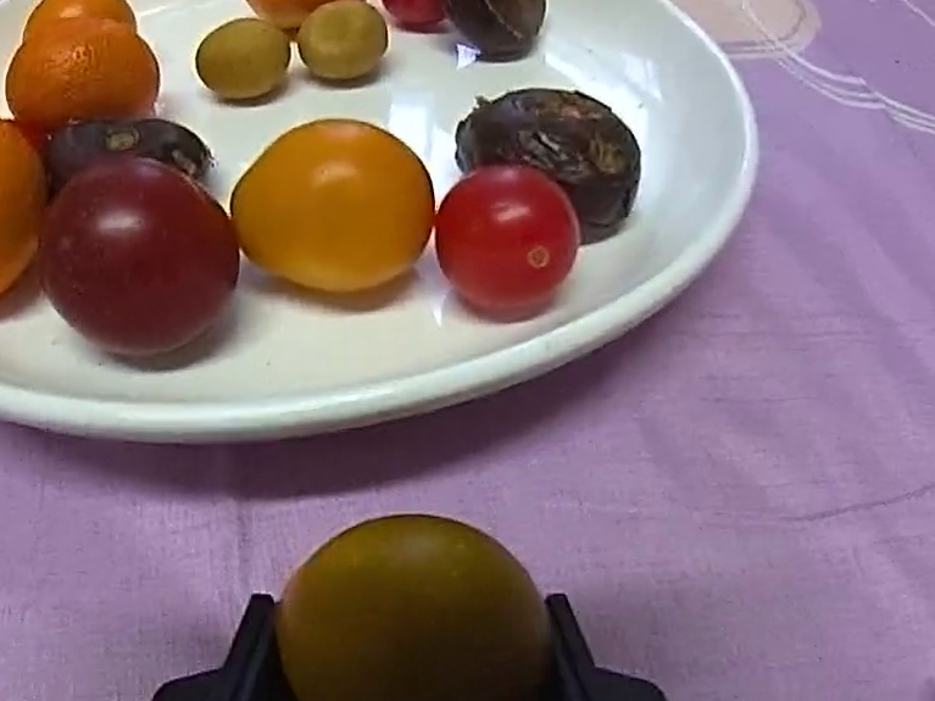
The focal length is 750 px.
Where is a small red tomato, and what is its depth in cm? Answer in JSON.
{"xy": [508, 227], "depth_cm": 13.7}
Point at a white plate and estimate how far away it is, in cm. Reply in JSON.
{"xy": [291, 365], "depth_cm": 14.9}
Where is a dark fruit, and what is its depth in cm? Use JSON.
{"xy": [494, 1], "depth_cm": 20.3}
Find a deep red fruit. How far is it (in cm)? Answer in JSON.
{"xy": [143, 255], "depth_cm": 12.6}
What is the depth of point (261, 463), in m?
0.144
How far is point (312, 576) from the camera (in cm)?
10.1
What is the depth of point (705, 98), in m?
0.181
